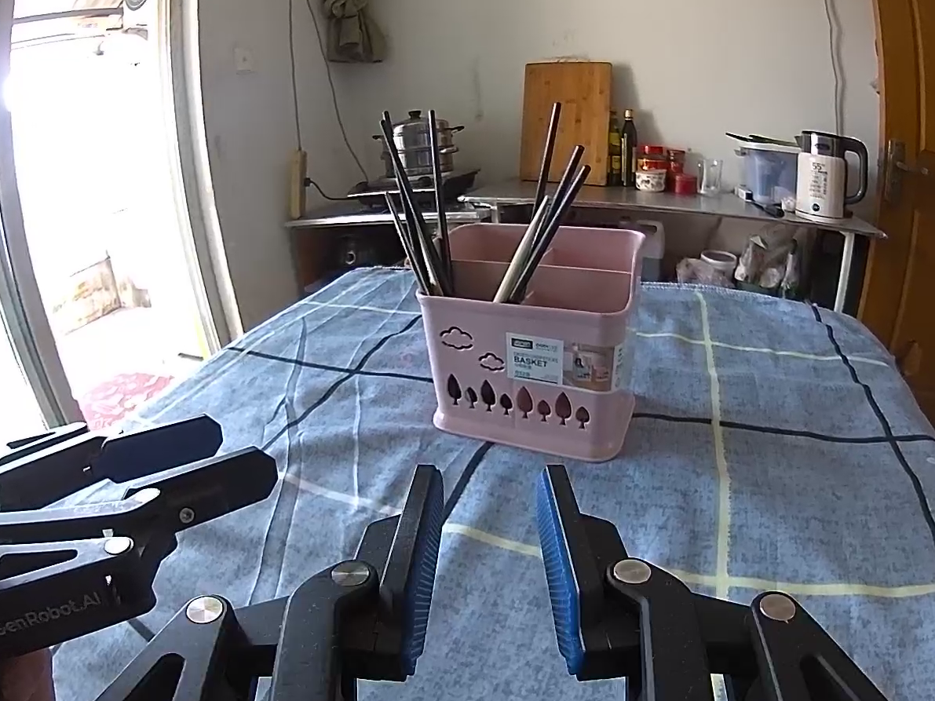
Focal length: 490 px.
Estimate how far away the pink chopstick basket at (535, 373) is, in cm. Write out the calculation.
Physical size ~ 14.1 cm
Opposite edges: (425, 333), (628, 346)
Size in the image = sqrt((628 - 425)**2 + (346 - 333)**2) = 203 px
Distance from the camera = focal length * physical size / size in the image = 490 * 14.1 / 203 = 34.0 cm
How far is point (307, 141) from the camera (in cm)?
151.5
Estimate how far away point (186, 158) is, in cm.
116.9
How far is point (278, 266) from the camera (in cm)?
152.6
